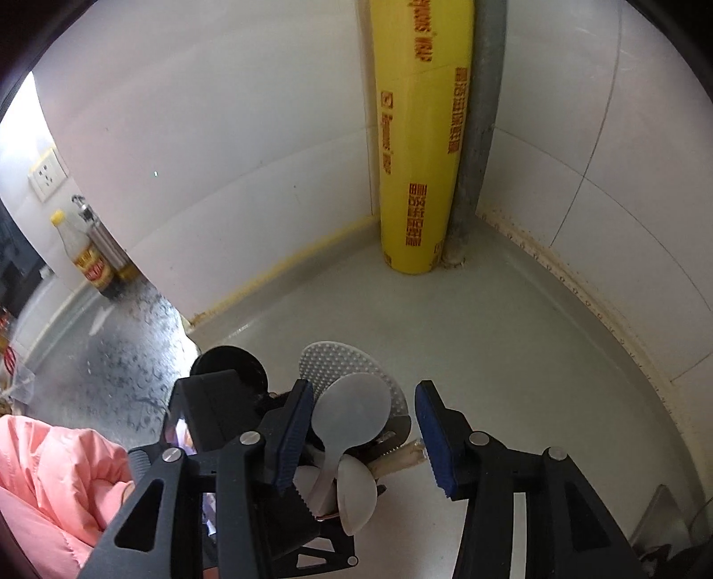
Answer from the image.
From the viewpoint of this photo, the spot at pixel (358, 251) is 40.7cm away.
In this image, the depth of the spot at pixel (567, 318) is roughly 32.7cm.
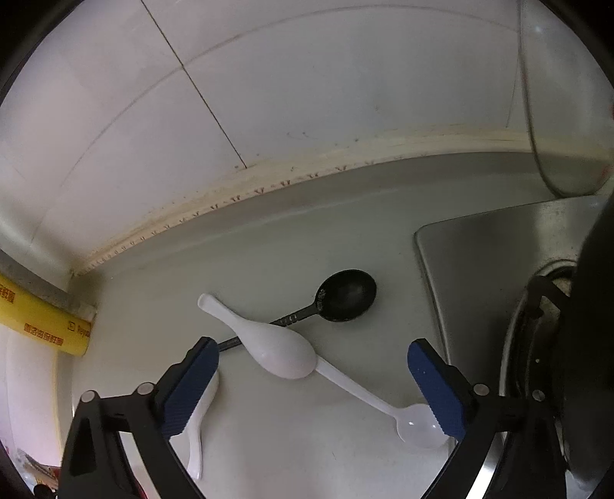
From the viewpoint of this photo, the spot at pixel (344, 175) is 21.5cm away.
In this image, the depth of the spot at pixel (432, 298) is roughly 17.4cm.
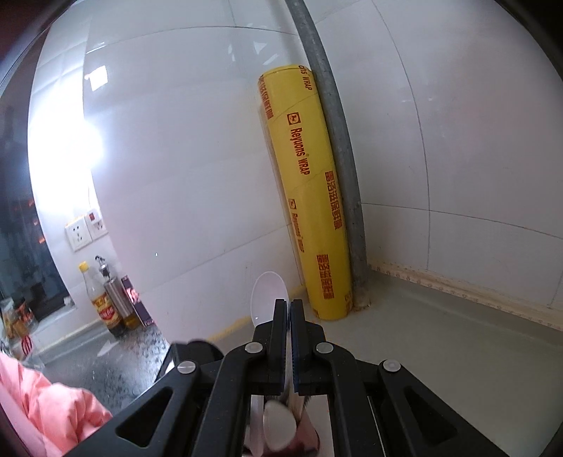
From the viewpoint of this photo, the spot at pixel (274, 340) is 8.6cm away.
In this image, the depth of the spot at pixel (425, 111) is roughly 24.4cm.
